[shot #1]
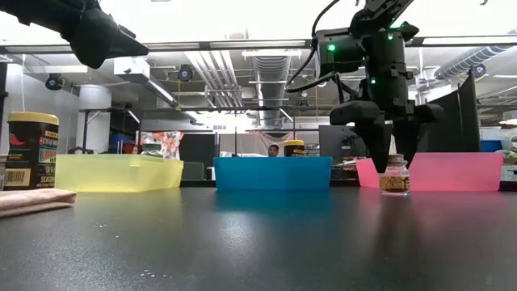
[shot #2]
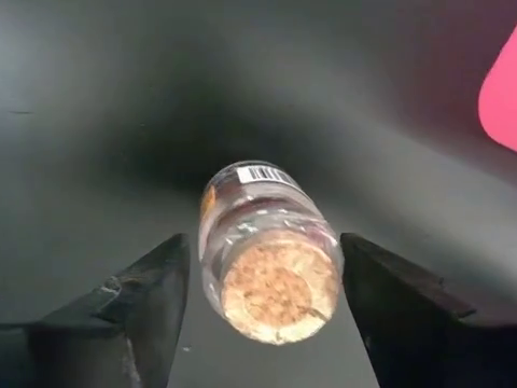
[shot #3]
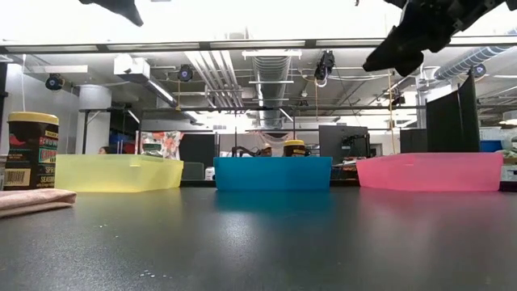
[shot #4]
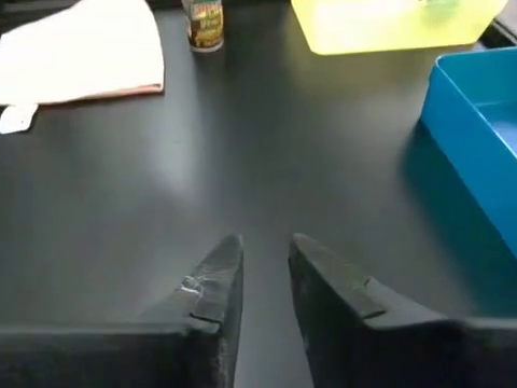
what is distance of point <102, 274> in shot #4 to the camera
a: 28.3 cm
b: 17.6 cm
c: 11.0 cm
a
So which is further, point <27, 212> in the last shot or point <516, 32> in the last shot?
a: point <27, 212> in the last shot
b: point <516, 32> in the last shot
b
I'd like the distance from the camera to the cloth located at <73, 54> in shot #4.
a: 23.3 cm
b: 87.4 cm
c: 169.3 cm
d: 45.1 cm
d
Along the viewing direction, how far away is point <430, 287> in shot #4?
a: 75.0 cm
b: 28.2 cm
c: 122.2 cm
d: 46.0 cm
b
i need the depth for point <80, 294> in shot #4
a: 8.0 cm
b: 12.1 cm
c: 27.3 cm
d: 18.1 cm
c
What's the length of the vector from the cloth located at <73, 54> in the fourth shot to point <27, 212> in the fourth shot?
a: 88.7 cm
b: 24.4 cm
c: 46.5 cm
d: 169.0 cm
b
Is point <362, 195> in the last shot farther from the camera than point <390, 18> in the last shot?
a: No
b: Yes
a
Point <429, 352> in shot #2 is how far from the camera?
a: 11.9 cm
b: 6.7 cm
b
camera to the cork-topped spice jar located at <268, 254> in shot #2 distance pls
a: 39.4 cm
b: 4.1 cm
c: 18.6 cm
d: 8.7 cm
d
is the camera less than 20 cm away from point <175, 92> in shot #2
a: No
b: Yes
b
